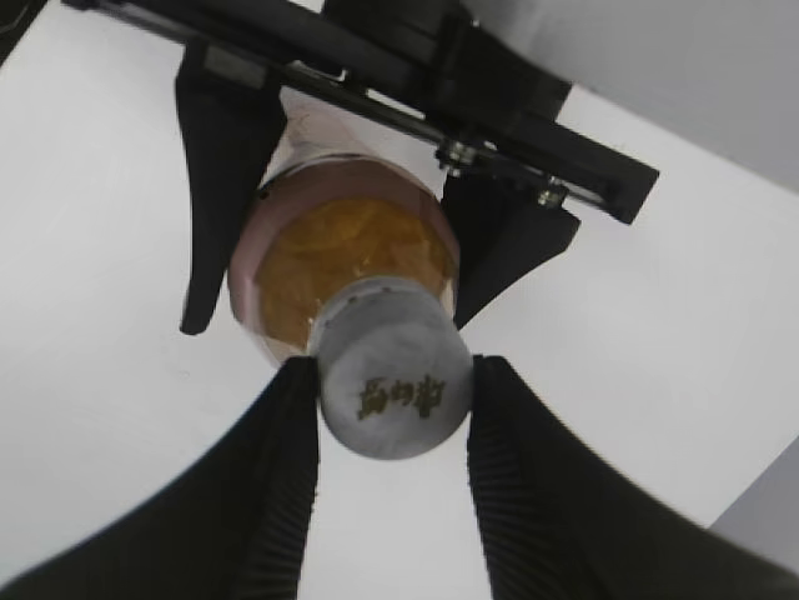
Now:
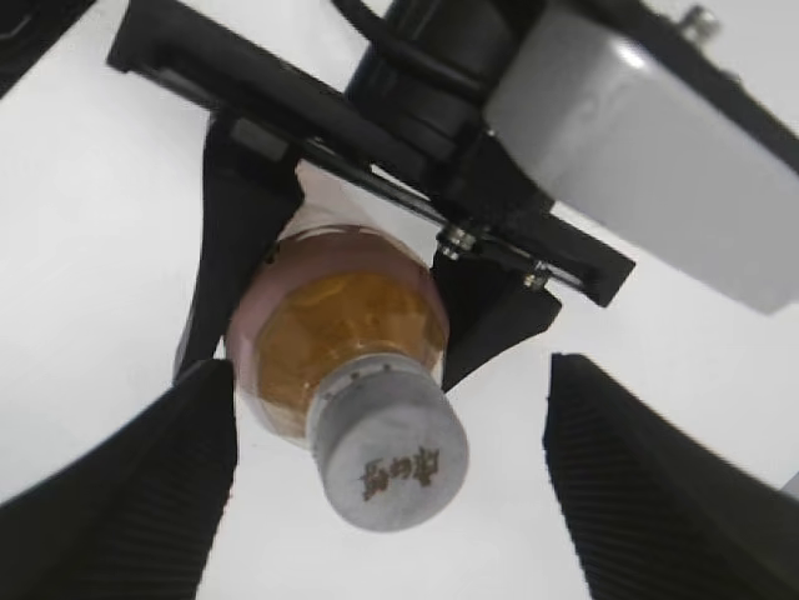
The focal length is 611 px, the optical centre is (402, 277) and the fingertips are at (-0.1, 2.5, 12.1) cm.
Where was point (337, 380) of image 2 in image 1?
[335, 305]
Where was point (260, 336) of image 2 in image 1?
[259, 271]
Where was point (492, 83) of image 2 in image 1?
out of view
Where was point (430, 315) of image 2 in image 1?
[434, 239]
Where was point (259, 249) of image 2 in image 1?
[250, 184]
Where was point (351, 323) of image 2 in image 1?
[349, 249]
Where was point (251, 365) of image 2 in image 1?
[253, 303]
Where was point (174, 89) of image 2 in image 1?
[139, 24]
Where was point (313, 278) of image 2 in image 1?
[309, 207]
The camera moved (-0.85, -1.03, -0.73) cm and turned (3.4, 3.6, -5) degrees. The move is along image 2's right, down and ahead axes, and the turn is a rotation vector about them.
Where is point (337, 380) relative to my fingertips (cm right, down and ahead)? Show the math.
Match in image 1: (335, 305)
Lens distortion: small
Without the rotation = (335, 305) rotated by (-3.4, -3.6, 5) degrees = (292, 334)
Disparity in y = 334 - 380 = -46 px
Pixels from centre = 334 - 277 = 57 px
Depth = (focal length · move down - pixels from centre · move ahead) / disparity = (611 · (-1.03) - 57 · (-0.73)) / (-46) = (-629.33 - (-41.61)) / (-46) = -587.72 / (-46) = 12.8 cm
Right of the camera = (x - centre x) · depth / focal length = (337 - 402) · 12.8 / 611 = -1.4 cm
Down from the camera = (y - centre y) · depth / focal length = (380 - 277) · 12.8 / 611 = 2.2 cm
From the fingertips = (right, down, depth) - fingertips = (-1.4, 2.2, 12.8) - (-0.1, 2.5, 12.1) = (-1.3, -0.3, 0.7) cm
Between the fingers? maybe
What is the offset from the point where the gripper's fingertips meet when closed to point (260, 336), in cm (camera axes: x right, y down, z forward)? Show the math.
Match in image 1: (259, 271)
Lens distortion: small
Without the rotation = (259, 271) rotated by (-3.4, -3.6, 5) degrees = (217, 293)
Disparity in x = 217 - 260 = -43 px
Pixels from centre = 217 - 402 = -185 px
Depth = (focal length · move right - pixels from centre · move ahead) / disparity = (611 · (-0.85) - (-185) · (-0.73)) / (-43) = (-519.35 - 135.05) / (-43) = -654.4 / (-43) = 15.2 cm
Right of the camera = (x - centre x) · depth / focal length = (260 - 402) · 15.2 / 611 = -3.5 cm
Down from the camera = (y - centre y) · depth / focal length = (336 - 277) · 15.2 / 611 = 1.5 cm
From the fingertips = (right, down, depth) - fingertips = (-3.5, 1.5, 15.2) - (-0.1, 2.5, 12.1) = (-3.4, -1.0, 3.1) cm
Between the fingers? no
